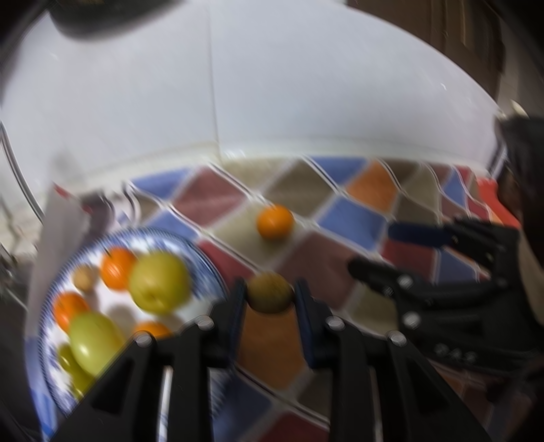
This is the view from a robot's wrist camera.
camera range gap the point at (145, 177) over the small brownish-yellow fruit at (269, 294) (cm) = 10.1
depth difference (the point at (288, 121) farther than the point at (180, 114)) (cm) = 3.3
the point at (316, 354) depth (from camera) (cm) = 6.5
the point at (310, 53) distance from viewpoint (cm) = 16.3
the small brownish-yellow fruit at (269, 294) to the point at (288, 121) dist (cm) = 20.2
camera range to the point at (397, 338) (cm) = 6.2
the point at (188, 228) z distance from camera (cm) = 21.3
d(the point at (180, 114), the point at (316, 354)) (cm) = 24.4
